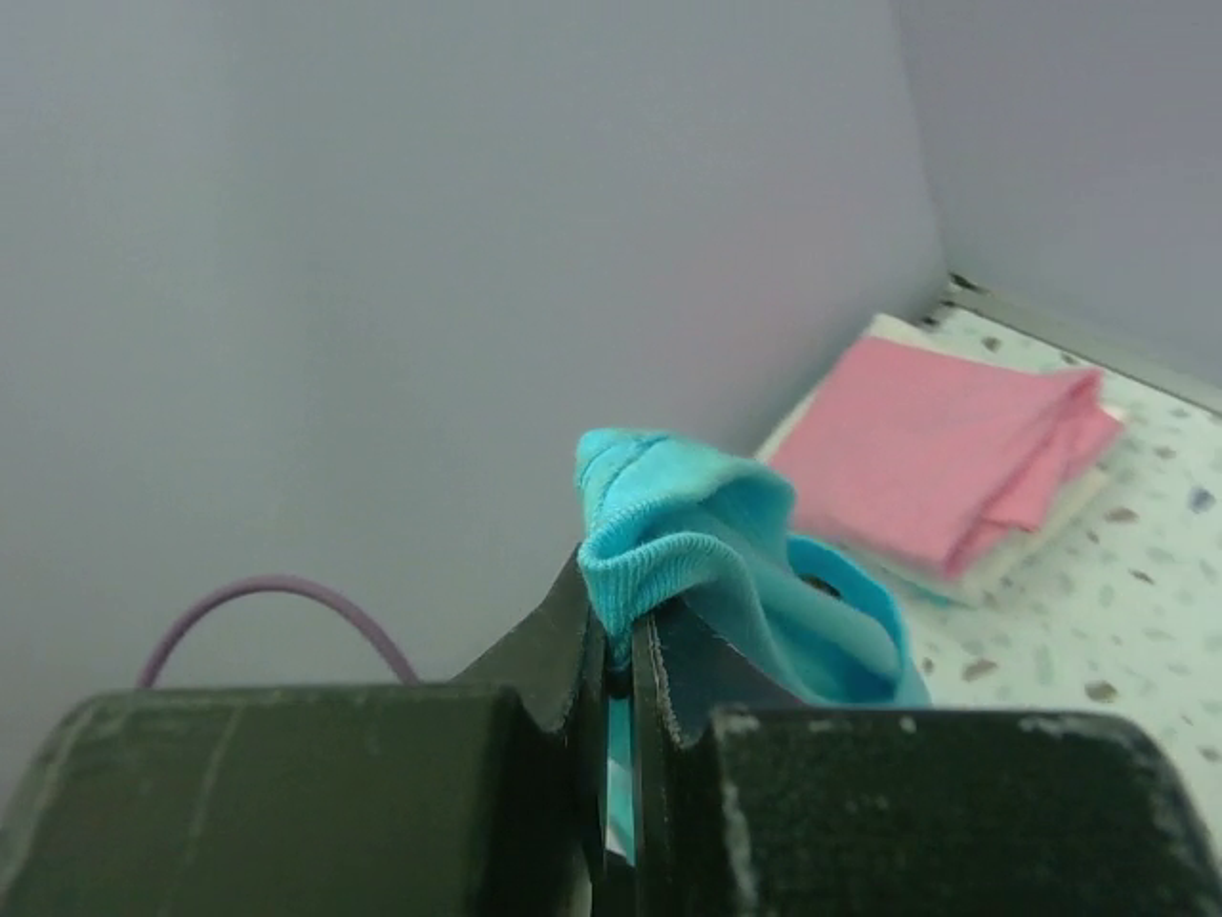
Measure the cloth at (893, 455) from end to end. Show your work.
Physical size ≈ 24.2 cm
Edge pixels: (784, 440), (1066, 481)
Size in the image = √((1066 - 784)² + (481 - 440)²) = 285 px
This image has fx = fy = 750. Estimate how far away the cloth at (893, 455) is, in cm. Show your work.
Depth = focal length × physical size / size in the image = 750 × 24.2 / 285 = 63.7 cm
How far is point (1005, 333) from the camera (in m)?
0.743
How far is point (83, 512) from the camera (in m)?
0.513
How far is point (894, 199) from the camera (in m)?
0.738
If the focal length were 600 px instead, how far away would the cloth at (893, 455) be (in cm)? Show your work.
Depth = focal length × physical size / size in the image = 600 × 24.2 / 285 = 50.9 cm
